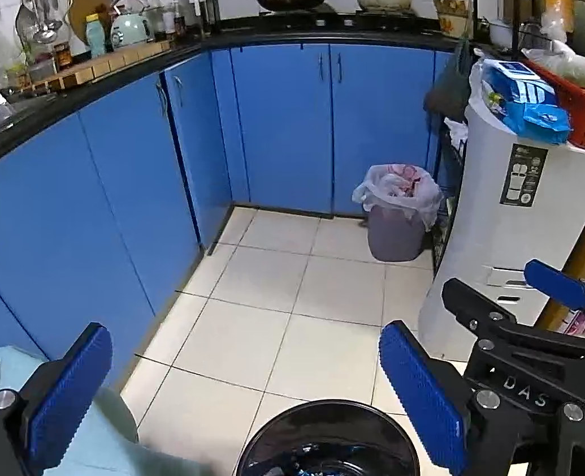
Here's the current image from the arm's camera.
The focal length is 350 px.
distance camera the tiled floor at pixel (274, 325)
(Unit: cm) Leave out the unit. 110.0
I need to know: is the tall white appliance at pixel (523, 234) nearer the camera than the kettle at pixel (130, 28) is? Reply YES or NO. YES.
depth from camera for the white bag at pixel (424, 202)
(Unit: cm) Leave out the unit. 113.9
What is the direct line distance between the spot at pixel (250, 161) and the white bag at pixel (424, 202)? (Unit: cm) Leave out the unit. 73.5
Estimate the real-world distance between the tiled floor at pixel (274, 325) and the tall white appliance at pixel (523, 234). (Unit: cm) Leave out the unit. 78.0
